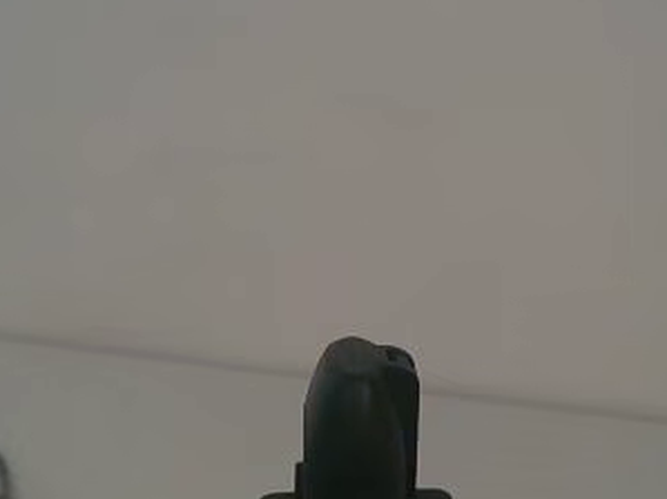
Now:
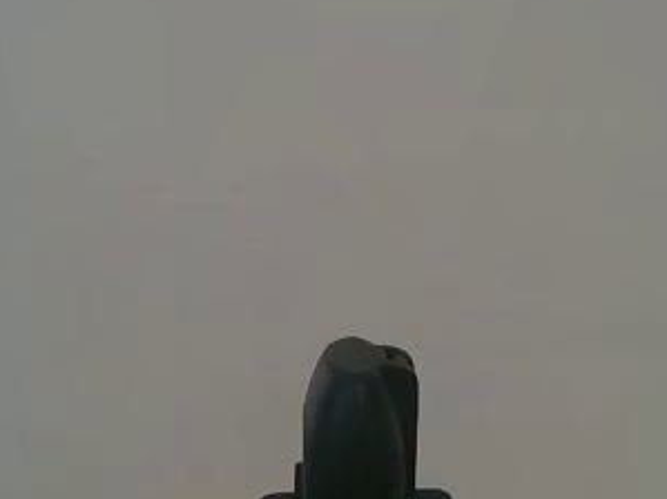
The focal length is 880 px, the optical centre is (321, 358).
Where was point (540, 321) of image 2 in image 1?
[323, 89]
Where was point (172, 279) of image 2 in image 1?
out of view
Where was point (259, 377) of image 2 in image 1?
[23, 134]
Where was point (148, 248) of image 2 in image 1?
out of view
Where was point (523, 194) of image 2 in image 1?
out of view
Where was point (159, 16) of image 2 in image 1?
out of view
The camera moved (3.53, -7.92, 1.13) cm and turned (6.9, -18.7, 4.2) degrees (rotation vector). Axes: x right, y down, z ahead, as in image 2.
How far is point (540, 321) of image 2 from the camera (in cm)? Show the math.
Same point in image 1: (323, 89)
Lens distortion: small
With the camera's turn undone = (323, 89) rotated by (-6.9, 18.7, -4.2) degrees = (600, 181)
Disparity in y = 181 - 321 = -140 px
Pixels from centre = 181 - 358 = -177 px
Depth = (focal length × move down - pixels from centre × move ahead) / disparity = (880 × (-7.92) - (-177) × 1.13) / (-140) = (-6969.6 - (-200.01)) / (-140) = -6769.59 / (-140) = 48.4 cm
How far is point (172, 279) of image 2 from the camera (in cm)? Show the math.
Same point in image 1: out of view, so can't triangulate
Depth ≈ 60.2 cm
